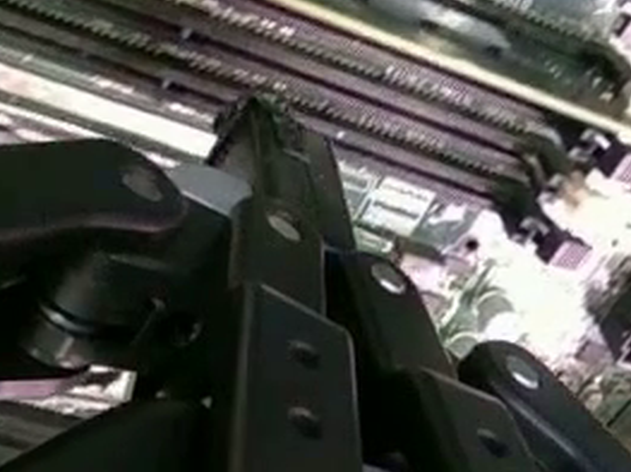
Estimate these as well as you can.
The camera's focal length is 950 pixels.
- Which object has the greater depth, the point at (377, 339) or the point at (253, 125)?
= point at (253, 125)
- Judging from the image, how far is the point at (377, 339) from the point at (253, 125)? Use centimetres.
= 5.1
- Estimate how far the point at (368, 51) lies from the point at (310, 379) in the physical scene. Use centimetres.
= 9.2
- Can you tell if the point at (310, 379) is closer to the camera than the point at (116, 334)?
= yes
